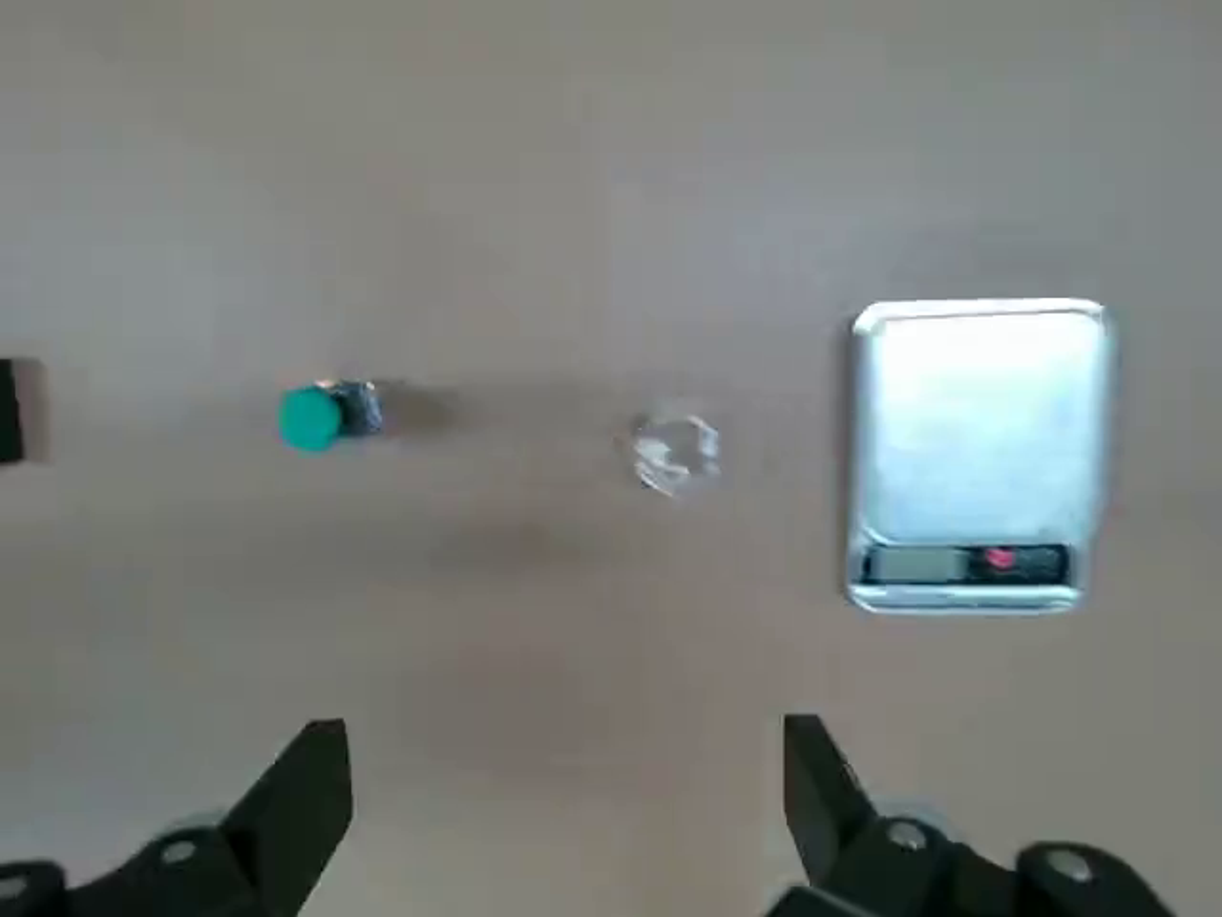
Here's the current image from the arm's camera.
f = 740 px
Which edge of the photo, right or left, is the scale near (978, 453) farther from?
left
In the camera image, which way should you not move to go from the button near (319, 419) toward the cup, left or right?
left
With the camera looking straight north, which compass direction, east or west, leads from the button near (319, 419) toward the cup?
east
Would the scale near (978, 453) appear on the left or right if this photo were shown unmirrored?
right
